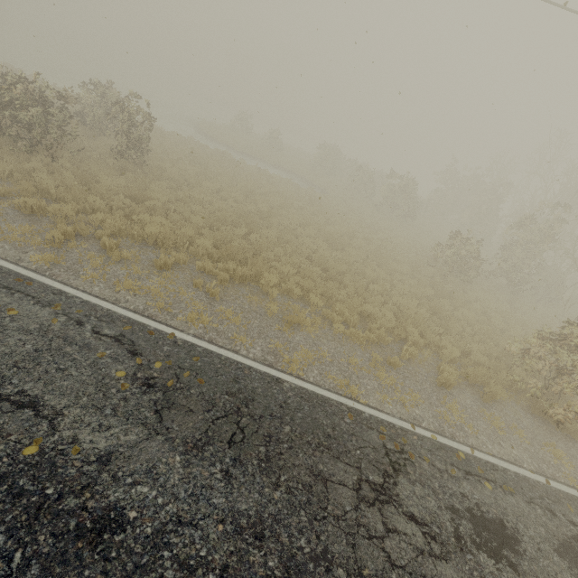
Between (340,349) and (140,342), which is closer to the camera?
(140,342)

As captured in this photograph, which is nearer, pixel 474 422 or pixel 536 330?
pixel 474 422

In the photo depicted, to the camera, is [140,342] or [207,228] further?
[207,228]

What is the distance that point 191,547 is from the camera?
11.5ft

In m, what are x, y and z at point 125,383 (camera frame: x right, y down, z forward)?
(-2.77, 1.61, 4.92)

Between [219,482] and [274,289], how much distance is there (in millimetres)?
5407

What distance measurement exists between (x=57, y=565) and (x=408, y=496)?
4.91m

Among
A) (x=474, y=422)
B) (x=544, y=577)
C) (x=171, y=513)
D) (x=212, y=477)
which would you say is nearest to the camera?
(x=171, y=513)

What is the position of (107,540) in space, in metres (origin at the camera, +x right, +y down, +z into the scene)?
(-2.08, 2.88, 3.31)

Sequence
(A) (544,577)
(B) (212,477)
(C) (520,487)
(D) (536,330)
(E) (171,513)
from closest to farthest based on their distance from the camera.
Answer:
(E) (171,513) → (B) (212,477) → (A) (544,577) → (C) (520,487) → (D) (536,330)

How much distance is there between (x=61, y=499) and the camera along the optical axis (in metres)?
3.47

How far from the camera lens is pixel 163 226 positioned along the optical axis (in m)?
9.01

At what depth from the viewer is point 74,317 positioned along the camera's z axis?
5.75 meters

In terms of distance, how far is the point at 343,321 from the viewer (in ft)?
30.3

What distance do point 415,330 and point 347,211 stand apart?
44.5 feet

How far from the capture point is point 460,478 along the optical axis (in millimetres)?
5598

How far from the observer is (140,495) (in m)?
3.75

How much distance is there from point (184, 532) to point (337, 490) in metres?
2.32

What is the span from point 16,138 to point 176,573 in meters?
15.8

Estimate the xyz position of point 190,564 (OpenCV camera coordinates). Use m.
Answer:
(-1.15, 3.21, 3.38)
